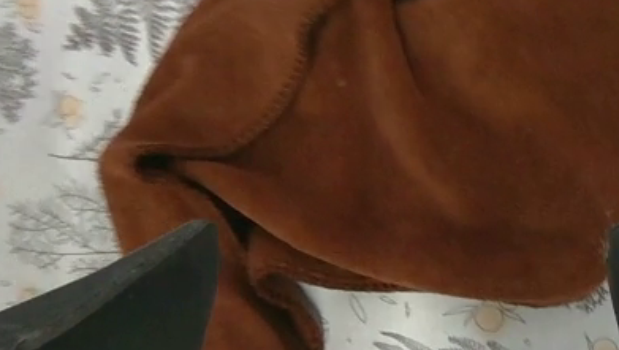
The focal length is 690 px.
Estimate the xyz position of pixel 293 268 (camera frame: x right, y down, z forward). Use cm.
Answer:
(-0.5, 3.7, 28.2)

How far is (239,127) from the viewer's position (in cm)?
27.9

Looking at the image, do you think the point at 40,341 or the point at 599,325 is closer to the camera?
the point at 40,341

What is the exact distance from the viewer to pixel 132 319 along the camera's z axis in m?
0.111

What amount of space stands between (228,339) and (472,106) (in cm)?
13.0

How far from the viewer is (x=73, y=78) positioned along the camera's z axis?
347 mm

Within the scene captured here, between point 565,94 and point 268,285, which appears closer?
point 565,94

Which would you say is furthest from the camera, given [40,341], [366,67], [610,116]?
[366,67]

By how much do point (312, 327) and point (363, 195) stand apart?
0.063m

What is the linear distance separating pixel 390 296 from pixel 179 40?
5.42 inches

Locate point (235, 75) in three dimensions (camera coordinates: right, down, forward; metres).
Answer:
(-0.029, -0.040, 0.281)

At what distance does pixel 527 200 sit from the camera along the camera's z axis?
0.849ft

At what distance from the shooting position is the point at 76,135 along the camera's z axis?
346 mm

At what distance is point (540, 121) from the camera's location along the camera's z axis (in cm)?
25.2

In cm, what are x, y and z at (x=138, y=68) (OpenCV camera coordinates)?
(-7.8, -5.0, 33.4)

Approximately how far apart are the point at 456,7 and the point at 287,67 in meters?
0.071

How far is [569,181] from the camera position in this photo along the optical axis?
251 millimetres

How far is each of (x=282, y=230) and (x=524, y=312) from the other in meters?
0.102

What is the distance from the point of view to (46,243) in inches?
13.78

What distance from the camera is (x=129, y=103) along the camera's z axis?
336 millimetres

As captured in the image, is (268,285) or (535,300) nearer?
(535,300)

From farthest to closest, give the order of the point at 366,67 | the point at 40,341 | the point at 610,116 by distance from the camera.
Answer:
the point at 366,67 → the point at 610,116 → the point at 40,341
